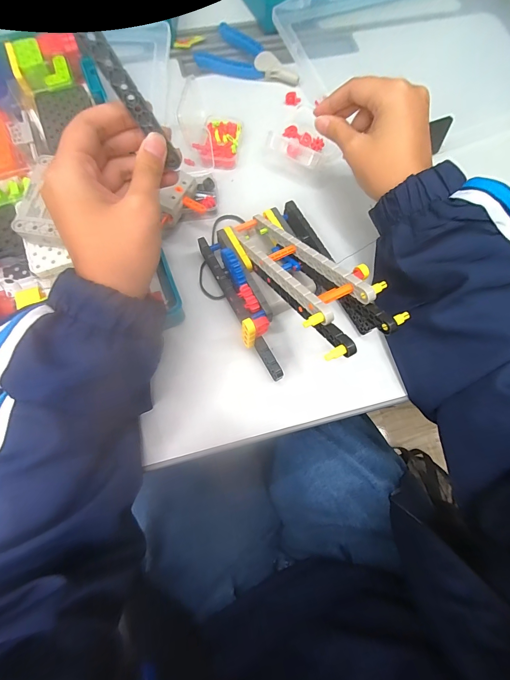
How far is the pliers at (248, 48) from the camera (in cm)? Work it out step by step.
Edge pixels: (192, 55), (297, 74)
True size parallel to the image plane: about 13.6 cm
Size in the image = sqrt((297 - 192)^2 + (74 - 55)^2) = 107 px
Focal length: about 320 px
Depth = focal length * true size / size in the image = 320 * 13.6 / 107 = 40.7 cm
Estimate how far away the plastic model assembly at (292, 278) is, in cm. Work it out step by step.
Edge pixels: (253, 216), (351, 357)
True size parallel to the image plane: about 14.6 cm
Size in the image = sqrt((351 - 253)^2 + (357 - 216)^2) = 172 px
Depth = focal length * true size / size in the image = 320 * 14.6 / 172 = 27.2 cm
